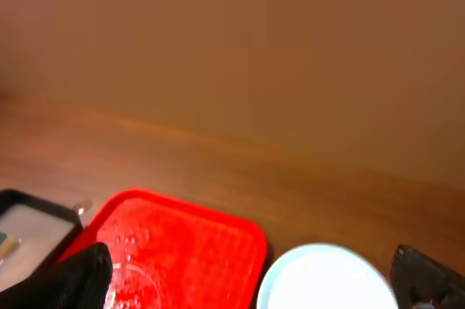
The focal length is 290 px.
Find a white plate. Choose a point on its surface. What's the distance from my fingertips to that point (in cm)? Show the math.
Where the fingertips would meet: pixel (250, 257), depth ~ 9.5 cm
White plate: pixel (320, 280), depth ~ 42.5 cm
Forward = object depth - fingertip depth = 42.5 - 9.5 = 33.0 cm
Right of the fingertips ~ 10.2 cm
Down from the fingertips ~ 15.6 cm
Distance = sqrt(forward**2 + right**2 + down**2) = sqrt(33.0**2 + 10.2**2 + 15.6**2) = 37.9 cm
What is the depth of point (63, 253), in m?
0.45
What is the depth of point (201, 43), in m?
0.53
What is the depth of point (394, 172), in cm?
59.0
